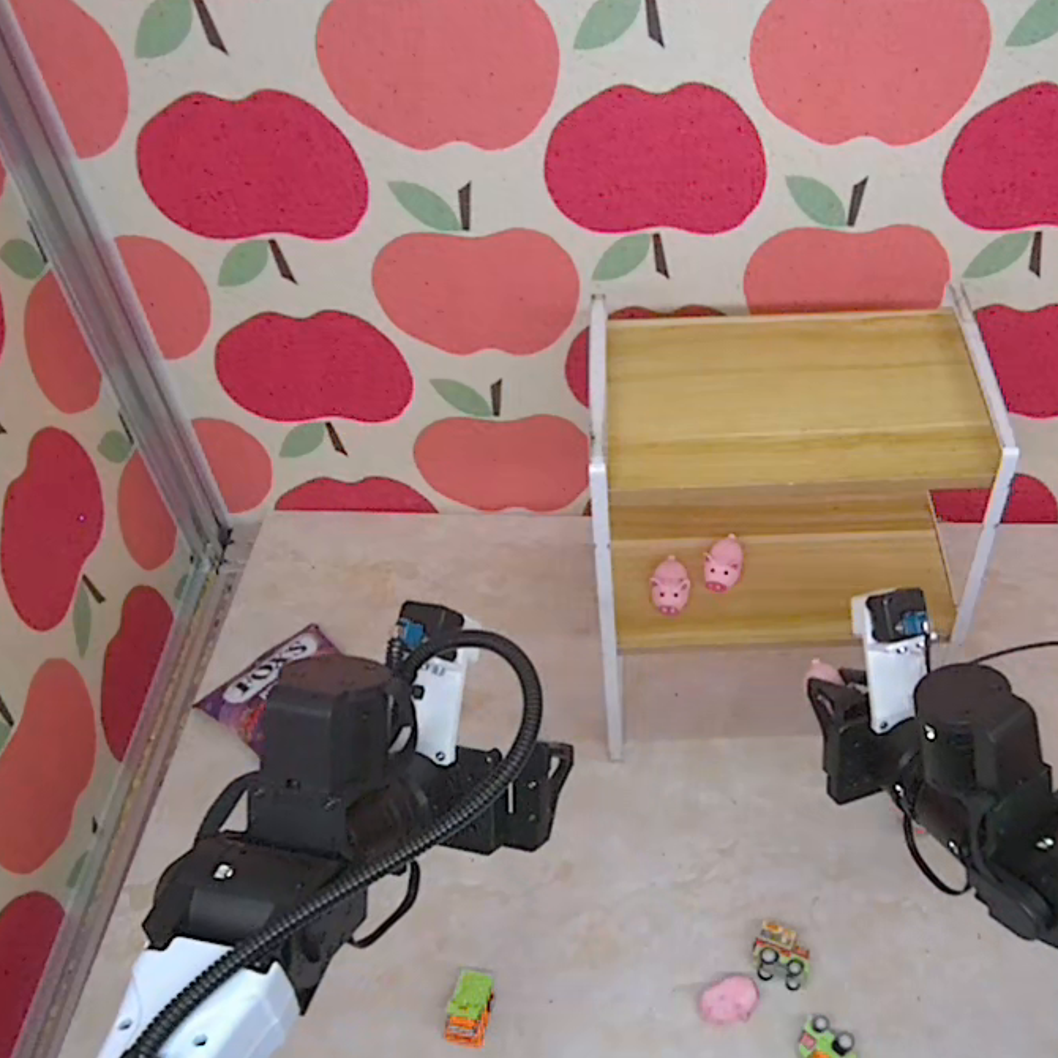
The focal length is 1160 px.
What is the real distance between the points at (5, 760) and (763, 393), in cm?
65.7
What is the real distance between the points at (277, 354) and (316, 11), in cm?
33.0
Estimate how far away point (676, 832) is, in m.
1.009
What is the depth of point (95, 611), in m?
1.051
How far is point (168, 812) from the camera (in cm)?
102.3
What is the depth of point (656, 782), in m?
1.042
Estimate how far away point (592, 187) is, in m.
0.988
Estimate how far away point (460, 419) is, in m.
1.165
